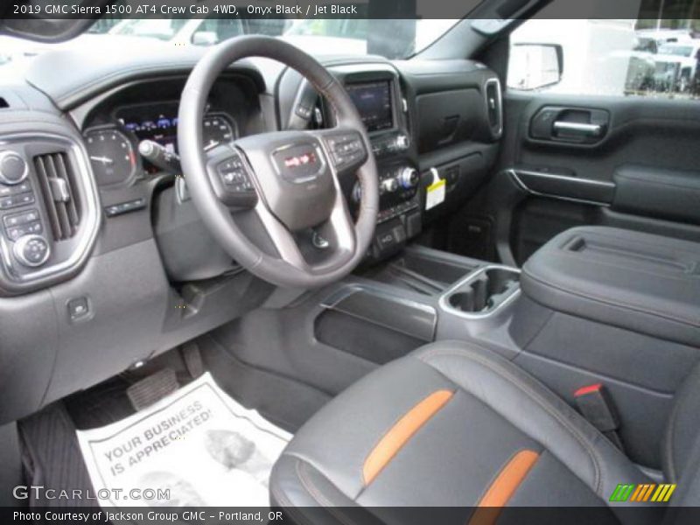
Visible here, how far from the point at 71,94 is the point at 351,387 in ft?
2.21

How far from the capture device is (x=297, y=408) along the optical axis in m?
1.57

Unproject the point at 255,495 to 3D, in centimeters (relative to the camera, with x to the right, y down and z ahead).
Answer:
(-20, 50, 126)

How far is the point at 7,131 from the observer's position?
0.86m

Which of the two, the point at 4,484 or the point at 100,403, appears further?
the point at 100,403

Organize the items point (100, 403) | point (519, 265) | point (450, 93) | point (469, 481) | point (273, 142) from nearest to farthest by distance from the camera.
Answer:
point (469, 481) < point (273, 142) < point (100, 403) < point (450, 93) < point (519, 265)

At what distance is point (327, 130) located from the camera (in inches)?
43.3

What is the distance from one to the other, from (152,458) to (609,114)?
1685mm

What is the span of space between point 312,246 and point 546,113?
128 centimetres

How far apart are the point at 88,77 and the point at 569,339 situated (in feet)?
3.21

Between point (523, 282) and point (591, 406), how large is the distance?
277 millimetres

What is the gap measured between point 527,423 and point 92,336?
29.8 inches

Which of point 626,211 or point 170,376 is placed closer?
point 170,376

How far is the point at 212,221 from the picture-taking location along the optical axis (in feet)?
2.87

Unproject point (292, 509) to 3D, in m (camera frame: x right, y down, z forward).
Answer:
(-0.08, 0.34, 0.82)

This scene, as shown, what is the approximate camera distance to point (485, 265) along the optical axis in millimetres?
1601

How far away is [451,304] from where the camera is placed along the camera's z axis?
1.38 m

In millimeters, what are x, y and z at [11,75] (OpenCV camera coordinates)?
(-586, -324, 1027)

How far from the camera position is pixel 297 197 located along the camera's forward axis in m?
0.99

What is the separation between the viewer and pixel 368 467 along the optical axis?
2.83ft

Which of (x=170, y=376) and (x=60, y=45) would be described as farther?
(x=170, y=376)

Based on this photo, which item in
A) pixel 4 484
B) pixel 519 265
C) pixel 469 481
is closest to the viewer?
pixel 469 481

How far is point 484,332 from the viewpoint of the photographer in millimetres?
1282
